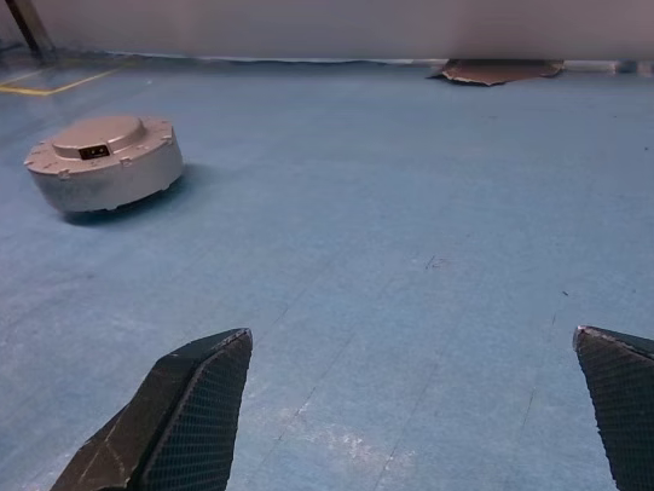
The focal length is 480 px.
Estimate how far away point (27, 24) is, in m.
0.82
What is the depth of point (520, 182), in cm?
32.4
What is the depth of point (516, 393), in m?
0.19
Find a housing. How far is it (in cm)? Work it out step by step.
Pixel: (100, 182)
Endpoints: (37, 186), (176, 136)
Size in pixels = √((176 - 37)² + (186 - 136)²) = 148 px
Actual size ≈ 9.8 cm
Distance from the camera = focal length × actual size / size in pixels = 480 × 9.8 / 148 = 31.8 cm
